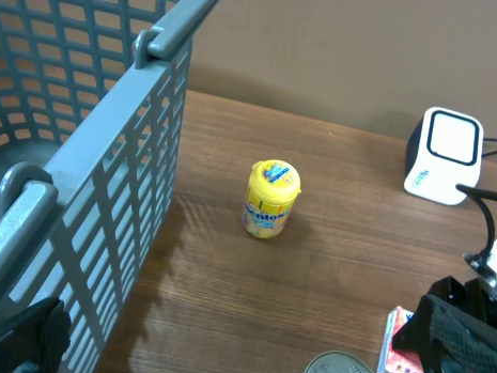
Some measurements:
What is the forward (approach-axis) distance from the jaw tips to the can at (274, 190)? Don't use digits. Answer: twenty-six centimetres
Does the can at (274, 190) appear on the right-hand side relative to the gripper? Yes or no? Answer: yes
